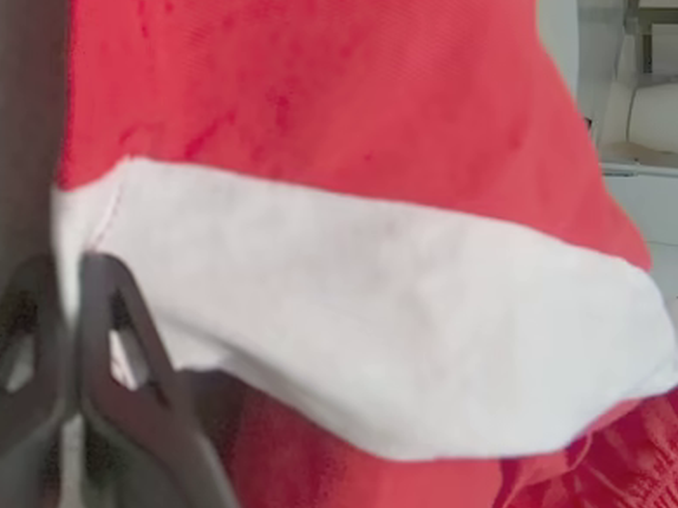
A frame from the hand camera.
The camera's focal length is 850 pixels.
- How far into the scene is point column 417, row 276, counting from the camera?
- 12.7 cm
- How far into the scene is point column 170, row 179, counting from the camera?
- 10.4 cm
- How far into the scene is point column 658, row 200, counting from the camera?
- 332.9 cm
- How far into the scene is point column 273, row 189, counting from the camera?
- 11.3 cm
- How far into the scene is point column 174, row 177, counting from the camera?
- 10.4 cm
